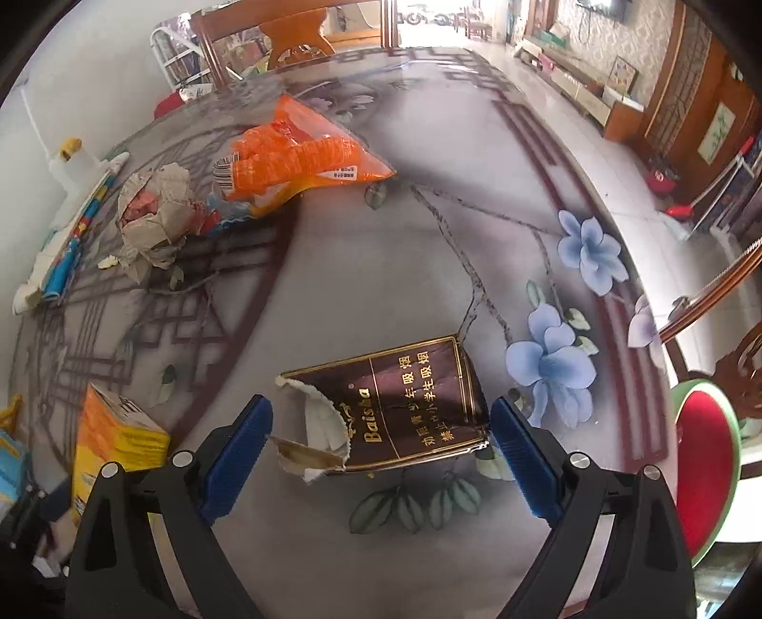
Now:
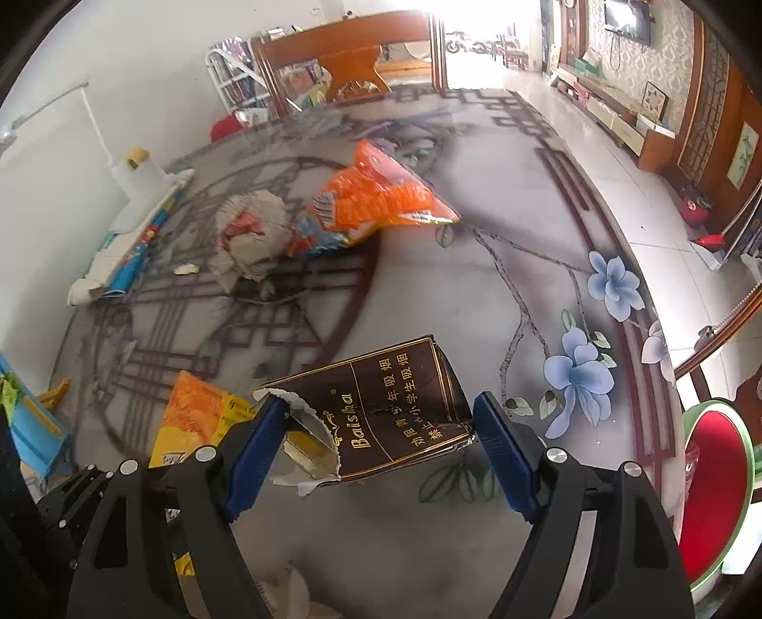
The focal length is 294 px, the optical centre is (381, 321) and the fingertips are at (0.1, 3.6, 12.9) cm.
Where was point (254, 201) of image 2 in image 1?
[157, 177]
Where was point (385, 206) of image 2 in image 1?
[296, 164]
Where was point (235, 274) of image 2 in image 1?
[144, 262]
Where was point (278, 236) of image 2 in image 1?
[173, 213]
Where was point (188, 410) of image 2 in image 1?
[92, 430]
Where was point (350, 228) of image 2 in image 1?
[254, 194]
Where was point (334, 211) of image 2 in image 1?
[232, 175]
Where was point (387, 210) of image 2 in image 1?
[300, 168]
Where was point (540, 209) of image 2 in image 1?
[497, 164]
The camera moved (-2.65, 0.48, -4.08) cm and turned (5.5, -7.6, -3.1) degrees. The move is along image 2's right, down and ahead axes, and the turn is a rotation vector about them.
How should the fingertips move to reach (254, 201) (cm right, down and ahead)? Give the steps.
Match in image 1: (157, 177)
Lens distortion: too large to triangulate
Depth by eye ≈ 20.6 cm
Right of the camera ≈ -10.2 cm
Down from the camera ≈ -9.7 cm
Offset = (right, down, depth) - fingertips = (-10.2, -9.7, 20.6) - (0.1, 3.6, 12.9) = (-10.3, -13.3, 7.7) cm
Between the fingers? no
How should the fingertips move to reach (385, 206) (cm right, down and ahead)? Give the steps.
Match in image 1: (296, 164)
Lens distortion: too large to triangulate
Depth by eye ≈ 20.7 cm
Right of the camera ≈ 0.3 cm
Down from the camera ≈ -8.5 cm
Offset = (right, down, depth) - fingertips = (0.3, -8.5, 20.7) - (0.1, 3.6, 12.9) = (0.2, -12.1, 7.8) cm
Between the fingers? no
